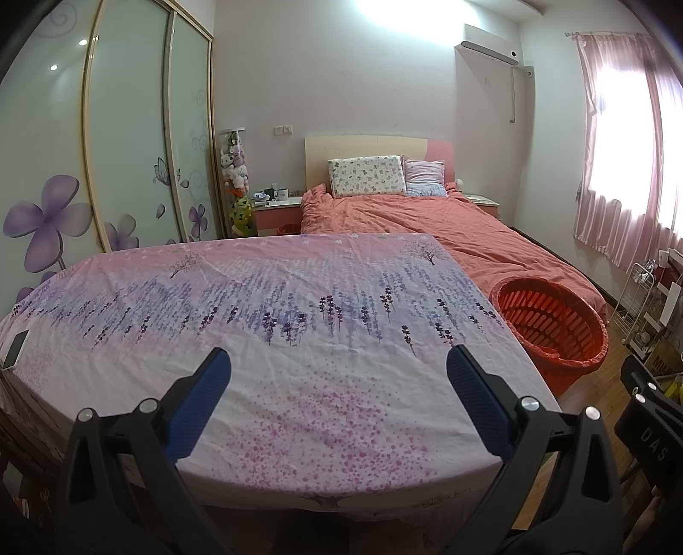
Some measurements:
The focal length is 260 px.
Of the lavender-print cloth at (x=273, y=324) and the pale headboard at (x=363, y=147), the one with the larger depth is the pale headboard.
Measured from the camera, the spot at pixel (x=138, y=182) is 106.1 centimeters away.
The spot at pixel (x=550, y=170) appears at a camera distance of 204.5 centimeters.
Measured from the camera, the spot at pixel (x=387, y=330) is 35.2 centimeters away.
